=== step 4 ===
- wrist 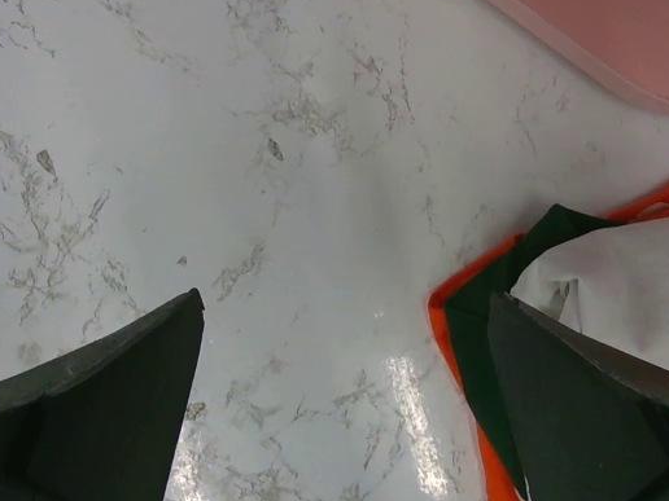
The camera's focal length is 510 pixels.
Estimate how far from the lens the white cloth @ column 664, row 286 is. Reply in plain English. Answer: The estimated depth of the white cloth @ column 664, row 286 from the camera is 22.5 cm.
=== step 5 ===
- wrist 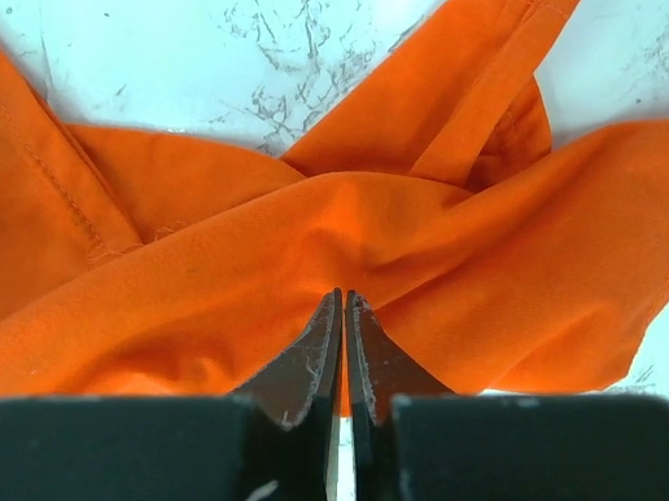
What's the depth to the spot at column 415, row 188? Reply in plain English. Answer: From the lens, the spot at column 415, row 188 is about 17.1 cm away.
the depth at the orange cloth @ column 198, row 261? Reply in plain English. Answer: The range from the camera to the orange cloth @ column 198, row 261 is 16.4 cm.
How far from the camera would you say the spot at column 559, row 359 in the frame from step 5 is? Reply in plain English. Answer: From where the picture was taken, the spot at column 559, row 359 in the frame from step 5 is about 17.7 cm away.
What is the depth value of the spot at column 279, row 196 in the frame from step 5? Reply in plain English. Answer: The depth at the spot at column 279, row 196 in the frame from step 5 is 16.6 cm.
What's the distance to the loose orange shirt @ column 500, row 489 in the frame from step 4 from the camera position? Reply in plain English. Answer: The loose orange shirt @ column 500, row 489 in the frame from step 4 has a depth from the camera of 26.7 cm.
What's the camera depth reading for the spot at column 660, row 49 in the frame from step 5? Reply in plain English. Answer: Looking through the camera, the spot at column 660, row 49 in the frame from step 5 is about 18.2 cm away.
